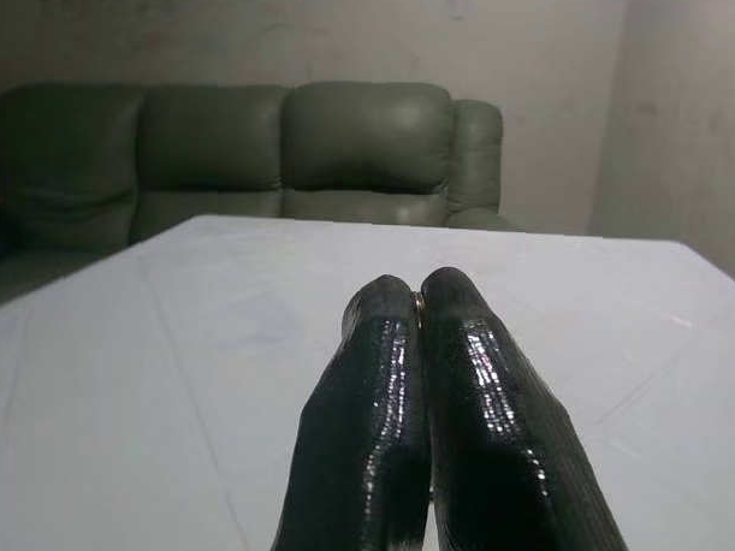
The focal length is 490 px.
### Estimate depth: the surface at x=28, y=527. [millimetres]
226

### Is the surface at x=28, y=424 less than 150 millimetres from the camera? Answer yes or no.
No.

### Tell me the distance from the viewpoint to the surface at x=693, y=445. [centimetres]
28.1

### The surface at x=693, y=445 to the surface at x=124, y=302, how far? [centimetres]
46.6

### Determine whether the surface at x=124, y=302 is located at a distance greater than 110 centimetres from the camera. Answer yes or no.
No.

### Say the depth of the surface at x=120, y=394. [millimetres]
325

